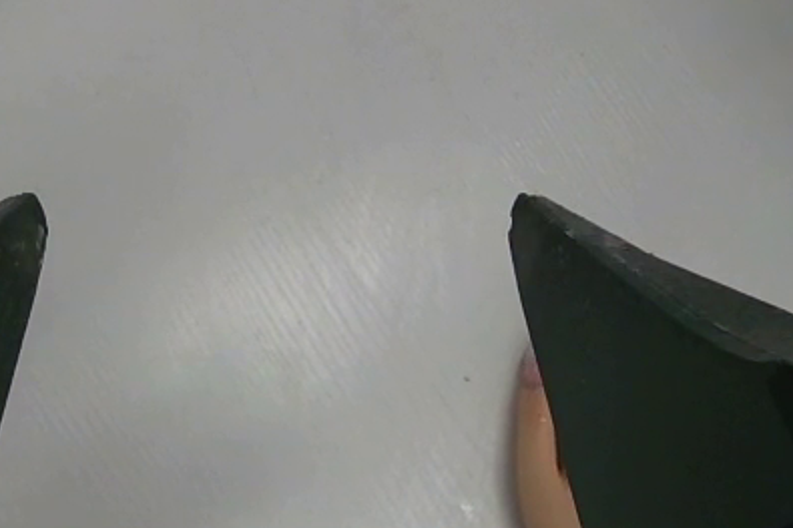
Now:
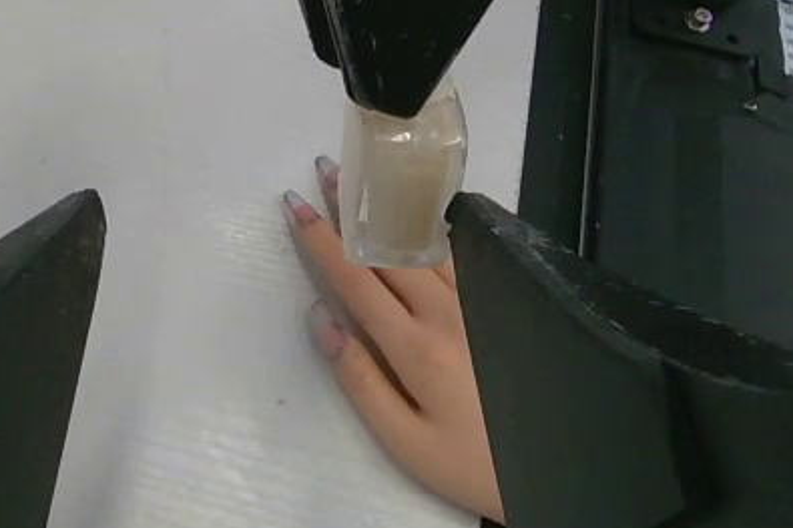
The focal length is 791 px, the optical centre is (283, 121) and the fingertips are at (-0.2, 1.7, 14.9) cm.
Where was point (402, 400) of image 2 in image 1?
[555, 461]
